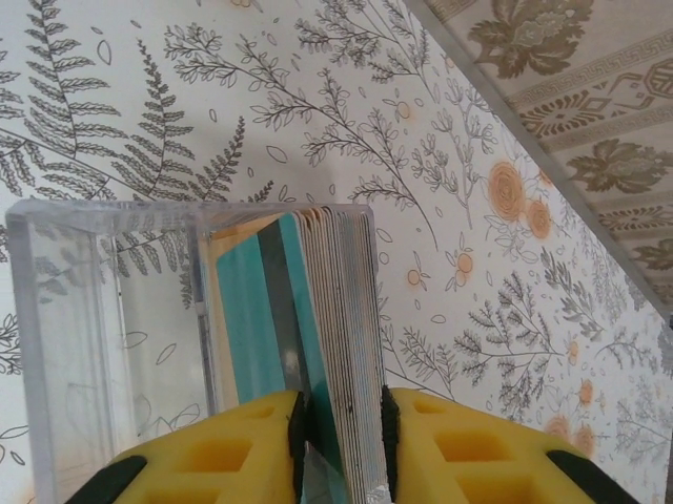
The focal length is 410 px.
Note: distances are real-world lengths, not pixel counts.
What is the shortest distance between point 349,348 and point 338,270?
1.8 centimetres

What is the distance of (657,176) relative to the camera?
1.032 feet

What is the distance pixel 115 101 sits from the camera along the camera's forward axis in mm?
141

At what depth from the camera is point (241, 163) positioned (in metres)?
0.166

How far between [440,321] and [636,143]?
21.1 cm

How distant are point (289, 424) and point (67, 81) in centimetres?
13.2

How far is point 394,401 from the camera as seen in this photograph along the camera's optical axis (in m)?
0.082

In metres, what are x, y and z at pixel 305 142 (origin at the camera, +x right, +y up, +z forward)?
(-0.015, 0.049, 0.184)

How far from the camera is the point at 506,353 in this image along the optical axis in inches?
10.20

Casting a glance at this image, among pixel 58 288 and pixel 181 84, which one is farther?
pixel 181 84

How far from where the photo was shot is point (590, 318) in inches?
12.84

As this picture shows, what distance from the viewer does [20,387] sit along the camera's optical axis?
12.1 centimetres

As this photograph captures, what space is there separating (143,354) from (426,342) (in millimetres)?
139

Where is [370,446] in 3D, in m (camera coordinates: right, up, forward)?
(0.007, -0.046, 0.095)

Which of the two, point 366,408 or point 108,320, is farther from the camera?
point 108,320

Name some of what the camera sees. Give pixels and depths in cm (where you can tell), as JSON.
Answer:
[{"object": "patterned wall", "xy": [568, 63], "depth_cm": 26.2}, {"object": "clear stand", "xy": [104, 305]}]

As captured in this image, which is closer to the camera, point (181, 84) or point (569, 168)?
point (181, 84)

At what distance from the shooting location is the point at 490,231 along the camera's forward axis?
257 mm
